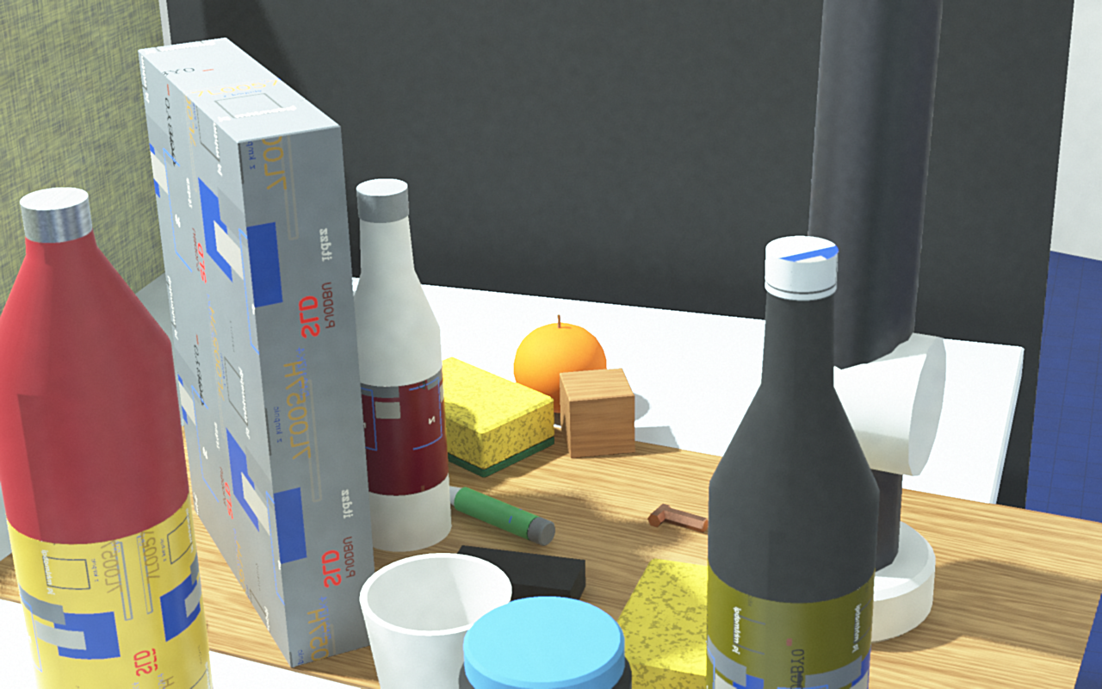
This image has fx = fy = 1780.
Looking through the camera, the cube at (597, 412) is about 121.3 cm away.
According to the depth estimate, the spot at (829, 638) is 78.8 cm from the camera.
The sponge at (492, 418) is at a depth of 120.2 cm.
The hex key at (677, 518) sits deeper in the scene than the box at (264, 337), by 21.3 cm.
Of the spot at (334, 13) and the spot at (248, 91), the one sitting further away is the spot at (334, 13).
